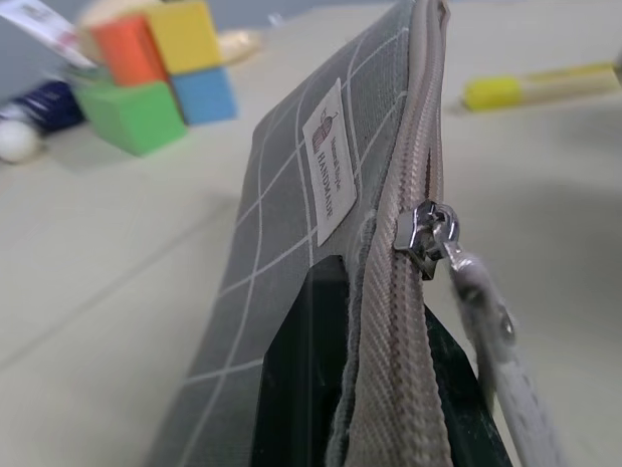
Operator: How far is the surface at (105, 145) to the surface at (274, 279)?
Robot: 34.1 cm
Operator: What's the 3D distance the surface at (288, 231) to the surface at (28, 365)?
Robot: 14.4 cm
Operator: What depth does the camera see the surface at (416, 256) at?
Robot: 6.8 cm
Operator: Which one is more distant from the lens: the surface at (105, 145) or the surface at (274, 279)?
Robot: the surface at (105, 145)
